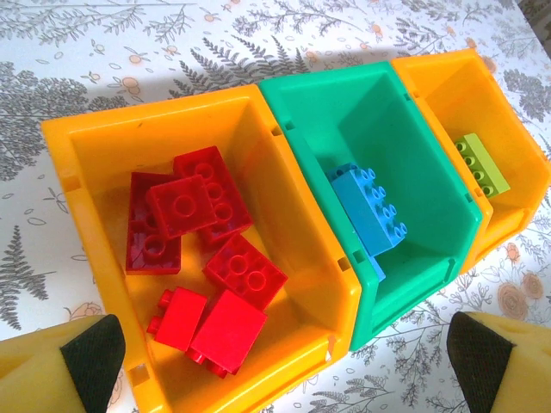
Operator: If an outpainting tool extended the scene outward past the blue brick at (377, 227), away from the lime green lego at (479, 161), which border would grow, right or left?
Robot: Left.
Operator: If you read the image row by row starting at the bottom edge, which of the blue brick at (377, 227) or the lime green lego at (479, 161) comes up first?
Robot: The blue brick.
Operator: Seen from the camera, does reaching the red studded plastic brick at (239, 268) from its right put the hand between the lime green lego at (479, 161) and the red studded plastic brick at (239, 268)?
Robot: Yes.
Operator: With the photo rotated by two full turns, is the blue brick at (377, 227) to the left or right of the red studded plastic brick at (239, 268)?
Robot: Right.
